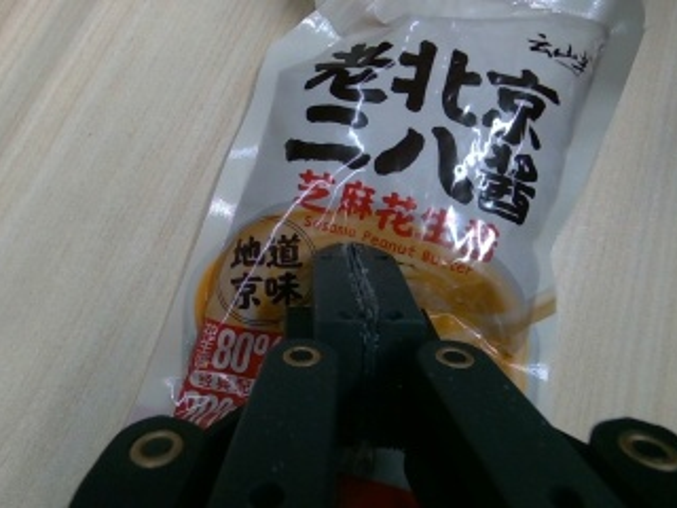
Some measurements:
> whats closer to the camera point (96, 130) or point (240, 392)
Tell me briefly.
Of the two, point (96, 130) and point (240, 392), the one nearest the camera is point (240, 392).
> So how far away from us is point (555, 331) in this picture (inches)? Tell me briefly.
From the viewpoint of this photo, point (555, 331) is 4.8 inches away.
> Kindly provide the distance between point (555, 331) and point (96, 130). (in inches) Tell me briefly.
The distance from point (555, 331) to point (96, 130) is 5.2 inches.
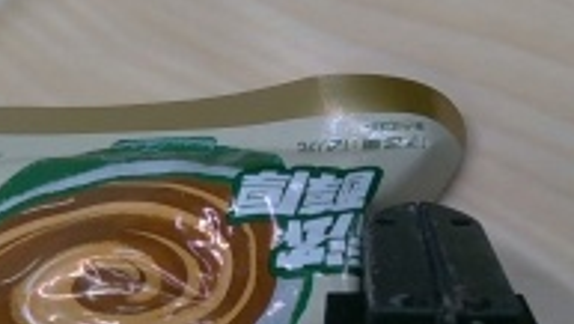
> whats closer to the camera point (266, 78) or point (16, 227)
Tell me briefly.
Of the two, point (266, 78) and point (16, 227), the one nearest the camera is point (16, 227).
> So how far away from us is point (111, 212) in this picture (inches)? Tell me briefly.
From the viewpoint of this photo, point (111, 212) is 4.1 inches away.
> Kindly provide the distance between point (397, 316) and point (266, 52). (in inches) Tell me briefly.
The distance from point (397, 316) to point (266, 52) is 3.7 inches.
